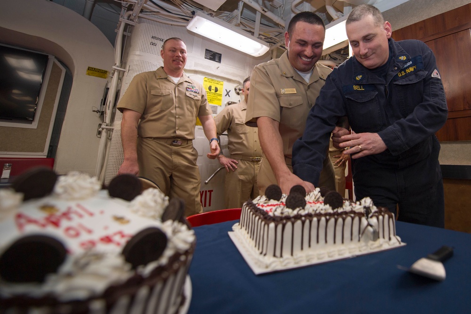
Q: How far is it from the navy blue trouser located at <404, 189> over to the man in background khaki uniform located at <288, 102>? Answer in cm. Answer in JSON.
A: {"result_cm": 64.3}
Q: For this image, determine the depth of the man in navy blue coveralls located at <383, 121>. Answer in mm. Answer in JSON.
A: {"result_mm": 1149}
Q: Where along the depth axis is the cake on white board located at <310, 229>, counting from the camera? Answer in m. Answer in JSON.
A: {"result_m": 0.774}
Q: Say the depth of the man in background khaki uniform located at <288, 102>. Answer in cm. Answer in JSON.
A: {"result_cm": 136.5}
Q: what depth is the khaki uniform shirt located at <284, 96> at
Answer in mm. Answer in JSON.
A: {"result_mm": 1367}
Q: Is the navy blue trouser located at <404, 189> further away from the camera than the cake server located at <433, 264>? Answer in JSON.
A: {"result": true}
